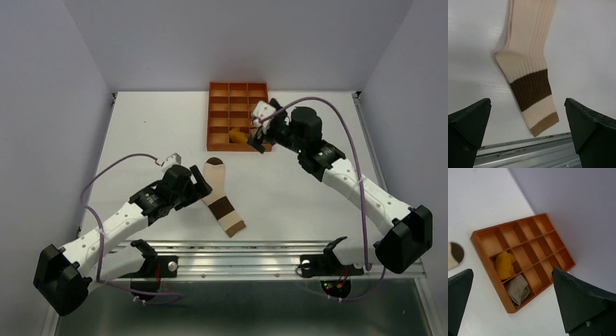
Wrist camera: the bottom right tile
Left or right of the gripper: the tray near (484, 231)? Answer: Left.
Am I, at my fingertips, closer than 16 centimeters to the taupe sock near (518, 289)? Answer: No.
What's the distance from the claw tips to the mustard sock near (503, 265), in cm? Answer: About 27.3 centimeters.
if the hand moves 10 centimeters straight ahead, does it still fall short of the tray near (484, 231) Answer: Yes.
